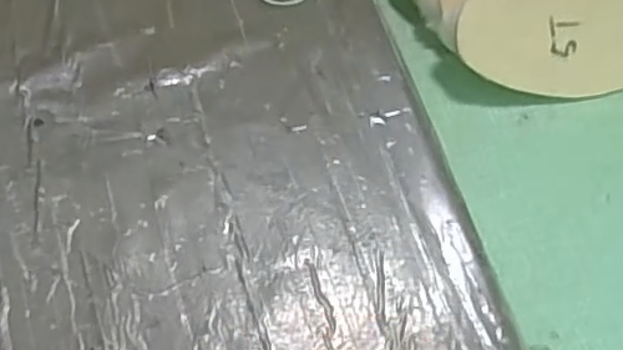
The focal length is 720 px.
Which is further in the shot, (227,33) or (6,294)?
(227,33)

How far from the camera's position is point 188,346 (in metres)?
0.357

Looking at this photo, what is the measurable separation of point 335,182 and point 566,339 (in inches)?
6.23

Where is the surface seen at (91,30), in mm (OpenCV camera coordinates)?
(-134, -88, 429)

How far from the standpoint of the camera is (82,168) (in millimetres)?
396

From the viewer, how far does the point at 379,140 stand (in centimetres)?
40.1

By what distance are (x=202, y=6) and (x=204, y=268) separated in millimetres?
165

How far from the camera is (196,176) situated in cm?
39.3

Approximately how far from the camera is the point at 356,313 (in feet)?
1.205

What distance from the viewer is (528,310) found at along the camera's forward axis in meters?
0.420

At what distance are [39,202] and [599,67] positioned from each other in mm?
350

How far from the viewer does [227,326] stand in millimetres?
362

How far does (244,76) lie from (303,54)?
3.7cm

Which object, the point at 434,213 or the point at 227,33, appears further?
the point at 227,33

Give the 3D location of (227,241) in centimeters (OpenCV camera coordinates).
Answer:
(-4.5, 3.5, 38.0)

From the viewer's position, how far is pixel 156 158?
0.398 meters

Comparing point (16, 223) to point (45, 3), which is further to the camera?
point (45, 3)

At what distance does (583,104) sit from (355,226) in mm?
191

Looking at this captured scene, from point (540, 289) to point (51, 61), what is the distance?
12.51 inches

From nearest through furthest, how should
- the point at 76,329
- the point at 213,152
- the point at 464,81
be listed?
the point at 76,329 < the point at 213,152 < the point at 464,81

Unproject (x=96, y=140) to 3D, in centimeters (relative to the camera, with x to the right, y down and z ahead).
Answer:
(-12.3, -2.0, 40.2)

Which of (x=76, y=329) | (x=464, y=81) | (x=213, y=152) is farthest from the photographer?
(x=464, y=81)

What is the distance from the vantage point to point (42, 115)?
16.00 inches
